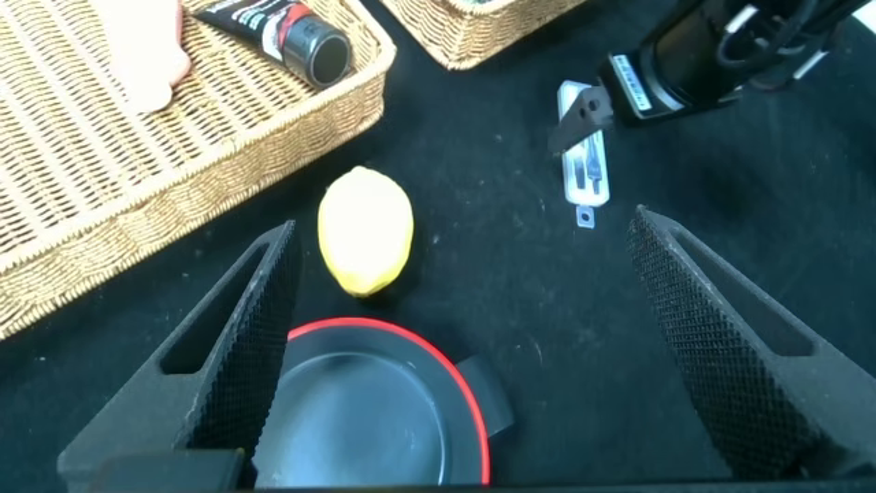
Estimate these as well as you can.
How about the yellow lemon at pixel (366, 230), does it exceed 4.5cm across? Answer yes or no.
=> Yes
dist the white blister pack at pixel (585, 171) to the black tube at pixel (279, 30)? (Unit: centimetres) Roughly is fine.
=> 28cm
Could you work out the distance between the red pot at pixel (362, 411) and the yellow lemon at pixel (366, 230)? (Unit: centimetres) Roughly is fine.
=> 12cm
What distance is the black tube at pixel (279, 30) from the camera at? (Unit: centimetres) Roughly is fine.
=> 33cm
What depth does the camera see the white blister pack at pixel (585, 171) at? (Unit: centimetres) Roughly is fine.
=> 39cm
